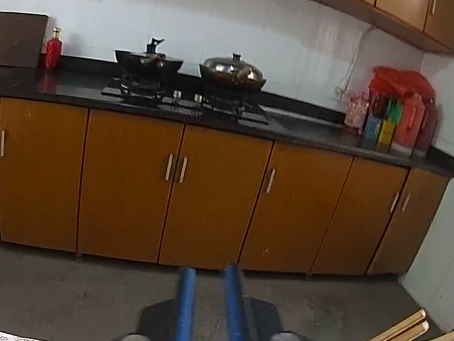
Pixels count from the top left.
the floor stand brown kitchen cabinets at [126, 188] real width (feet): 1.2
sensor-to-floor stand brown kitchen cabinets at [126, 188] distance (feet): 4.6
